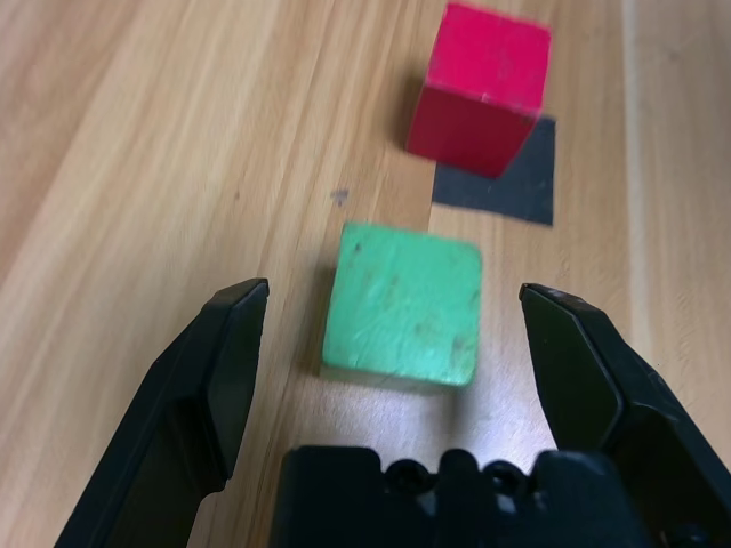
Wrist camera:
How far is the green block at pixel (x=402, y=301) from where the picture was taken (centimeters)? Depth: 12.7 cm.
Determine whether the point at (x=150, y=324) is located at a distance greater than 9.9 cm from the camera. yes
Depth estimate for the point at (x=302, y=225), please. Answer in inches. It's 6.7 in away.
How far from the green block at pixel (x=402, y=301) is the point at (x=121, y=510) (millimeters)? Looks like 83 mm.
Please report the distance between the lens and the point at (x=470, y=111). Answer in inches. It's 6.2 in away.
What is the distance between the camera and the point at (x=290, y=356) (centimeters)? It's about 15.8 cm away.
